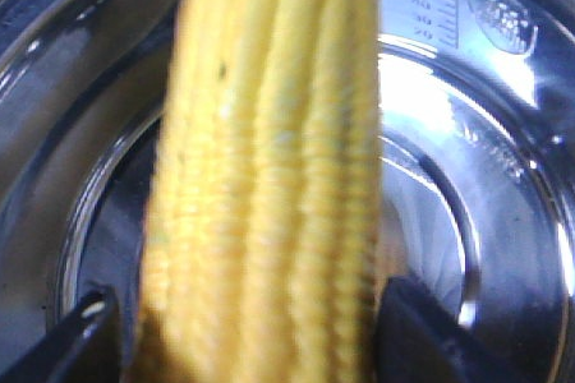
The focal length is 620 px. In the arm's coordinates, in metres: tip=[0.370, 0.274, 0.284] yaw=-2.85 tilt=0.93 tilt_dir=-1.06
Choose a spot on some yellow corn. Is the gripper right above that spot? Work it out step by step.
Yellow corn: at (272, 158)
Spot straight below the gripper: (248, 327)
Offset right in the image ≈ 0.011 m
Offset up in the image ≈ 0.022 m
Image right, in the arm's axes = (cos(yaw), sin(yaw)) = (cos(-2.85), sin(-2.85)) = (-0.958, -0.287)
Image up, in the arm's axes = (-sin(yaw), cos(yaw)) = (0.287, -0.958)
Move = offset right · image right + offset up · image up = 0.011 · (-0.958, -0.287) + 0.022 · (0.287, -0.958) = (-0.004, -0.024) m
New position = tip + move = (0.370, 0.274) + (-0.004, -0.024) = (0.366, 0.250) m
Length of the move = √((-0.004)² + (-0.024)²) = 0.024 m
Lined up (within 0.02 m)? 0.024 ≥ 0.02, so no
